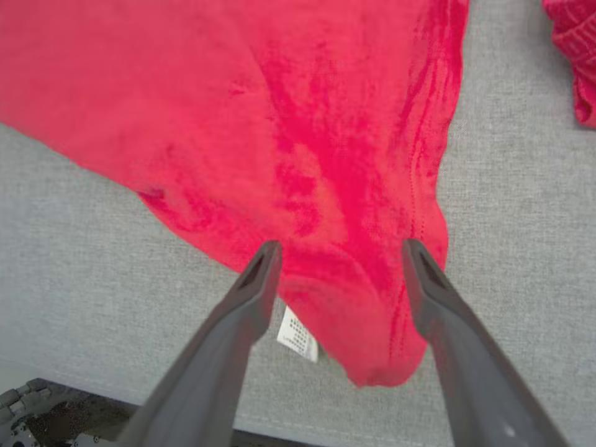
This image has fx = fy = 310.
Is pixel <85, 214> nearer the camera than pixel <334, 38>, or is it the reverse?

Pixel <334, 38>

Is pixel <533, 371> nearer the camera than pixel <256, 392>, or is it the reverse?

Pixel <533, 371>

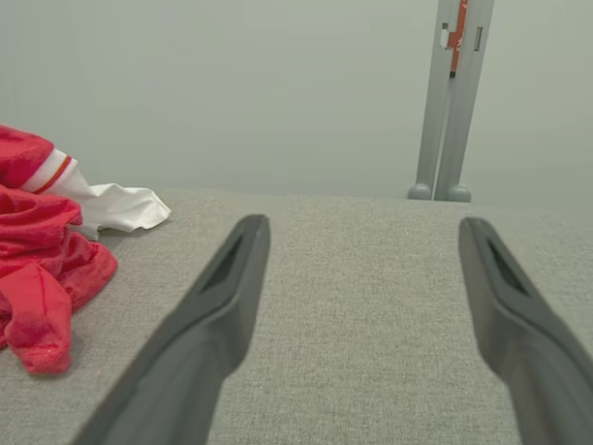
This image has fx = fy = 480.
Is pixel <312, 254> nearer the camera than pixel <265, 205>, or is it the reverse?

Pixel <312, 254>

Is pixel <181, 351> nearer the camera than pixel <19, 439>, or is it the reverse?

Pixel <181, 351>

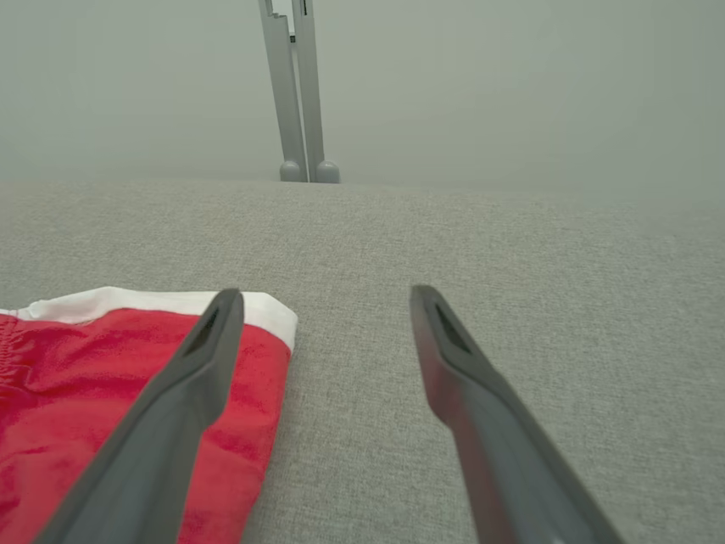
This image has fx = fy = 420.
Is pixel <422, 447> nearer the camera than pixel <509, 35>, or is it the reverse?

Pixel <422, 447>

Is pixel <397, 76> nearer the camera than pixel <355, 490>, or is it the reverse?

Pixel <355, 490>

